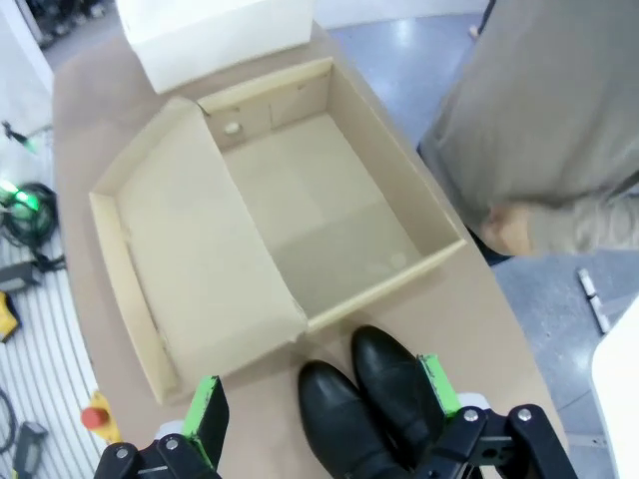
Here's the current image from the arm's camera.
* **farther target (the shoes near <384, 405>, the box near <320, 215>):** box
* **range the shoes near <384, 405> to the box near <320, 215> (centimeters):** 28
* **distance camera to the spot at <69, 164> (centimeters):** 54
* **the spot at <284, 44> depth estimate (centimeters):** 64
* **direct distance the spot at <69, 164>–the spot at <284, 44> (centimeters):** 47
